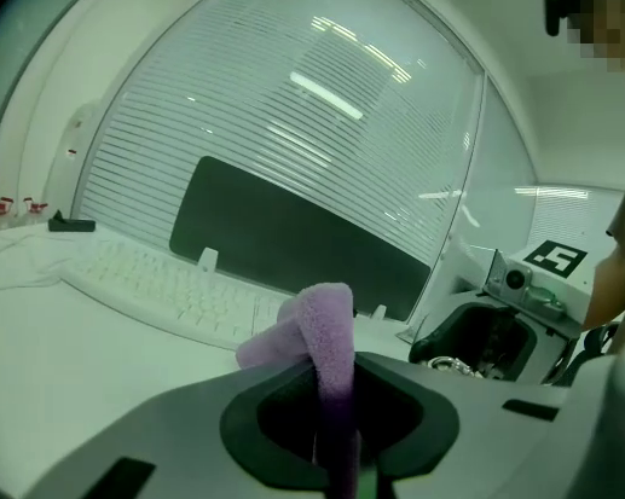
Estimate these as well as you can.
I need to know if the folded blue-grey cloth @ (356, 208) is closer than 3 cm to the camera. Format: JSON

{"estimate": null}

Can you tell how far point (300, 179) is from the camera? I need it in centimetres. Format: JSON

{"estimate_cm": 49.6}

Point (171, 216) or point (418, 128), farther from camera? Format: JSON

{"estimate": "point (418, 128)"}

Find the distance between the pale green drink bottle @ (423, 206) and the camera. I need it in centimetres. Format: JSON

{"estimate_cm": null}

